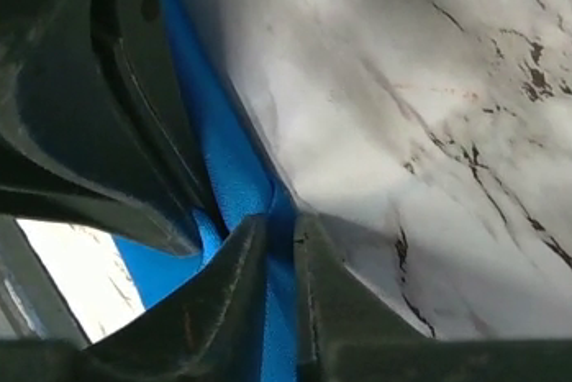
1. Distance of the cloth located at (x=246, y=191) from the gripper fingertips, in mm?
Roughly 13 mm.
